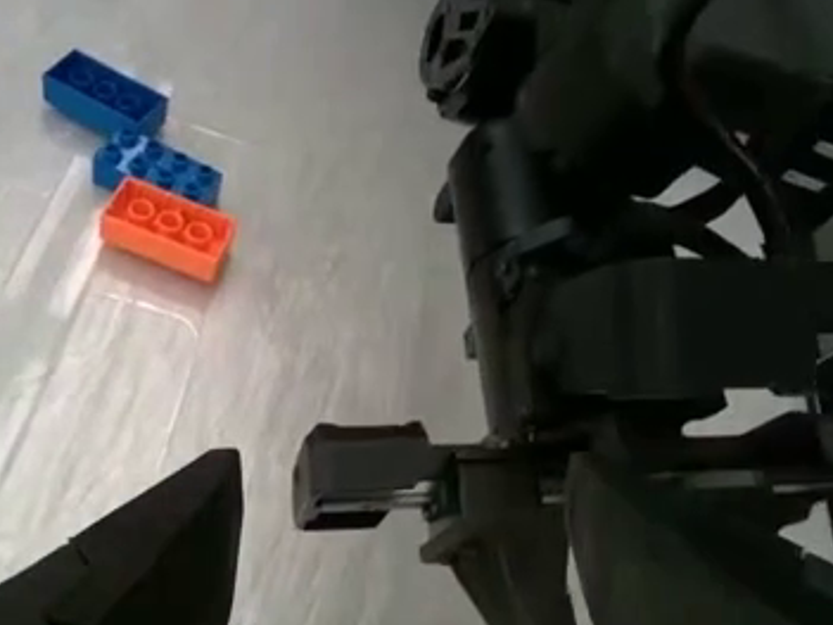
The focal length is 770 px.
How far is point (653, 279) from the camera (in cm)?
17.8
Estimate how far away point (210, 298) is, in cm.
41.2
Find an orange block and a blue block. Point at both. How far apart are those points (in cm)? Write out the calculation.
Orange block: at (157, 226), depth ≈ 39.8 cm
Blue block: at (100, 98), depth ≈ 43.9 cm
Gap in the image plane ≈ 9.0 cm
Depth gap = 43.9 − 39.8 = 4.1 cm
Distance = √(gap in the image plane² + depth gap²) = √(9.0² + 4.1²) = 9.9 cm
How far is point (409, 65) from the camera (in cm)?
57.0
